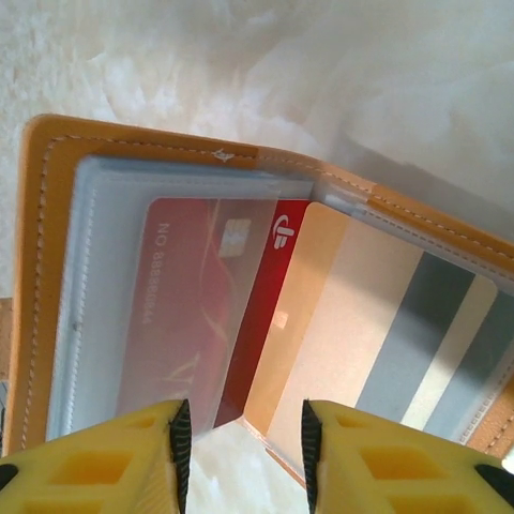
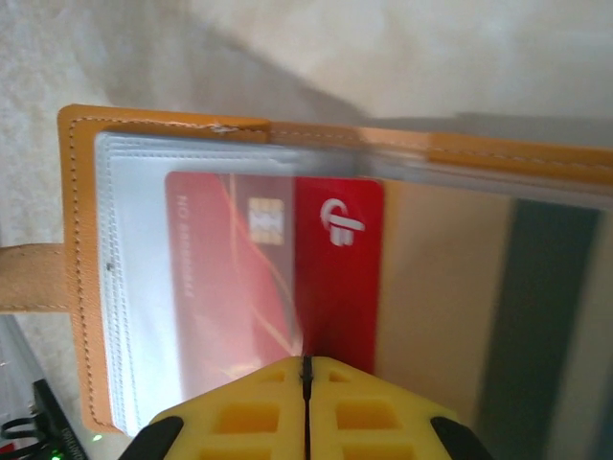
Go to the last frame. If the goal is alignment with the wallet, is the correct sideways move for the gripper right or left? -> right
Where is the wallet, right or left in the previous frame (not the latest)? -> left
